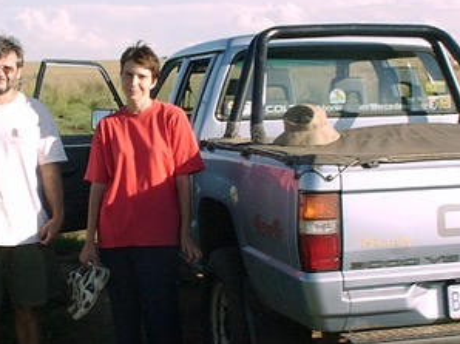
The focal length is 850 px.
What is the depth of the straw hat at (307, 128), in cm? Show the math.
Opposite edges: (275, 138), (339, 138)
True size ≈ 32.2 cm
Apparent size = 339 - 275 = 64 px
Depth = focal length × true size / apparent size = 850 × 32.2 / 64 = 427.7 cm
